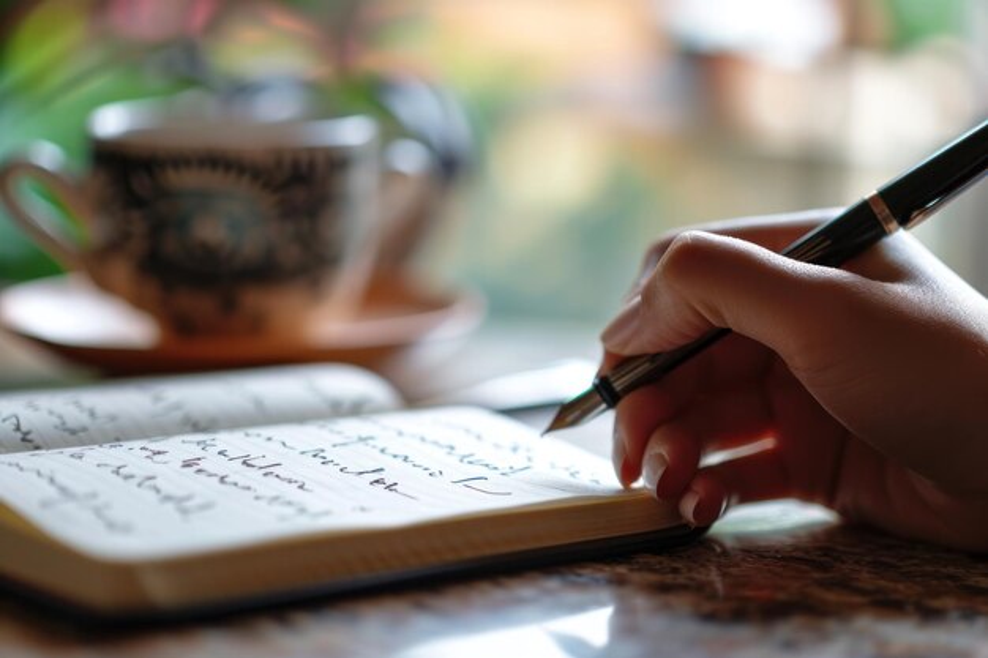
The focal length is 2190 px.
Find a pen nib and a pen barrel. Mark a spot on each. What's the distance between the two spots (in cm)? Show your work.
Pen nib: at (576, 411), depth: about 69.3 cm
Pen barrel: at (838, 237), depth: about 64.8 cm
Offset in the image plane: about 9.3 cm
Depth offset = 69.3 - 64.8 = 4.5 cm
Distance = sqrt(offset in the image plane^2 + depth offset^2) = sqrt(9.3^2 + 4.5^2) = 10.3 cm
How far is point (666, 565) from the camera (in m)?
0.619
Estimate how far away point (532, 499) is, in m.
0.610
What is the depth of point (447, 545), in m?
0.588
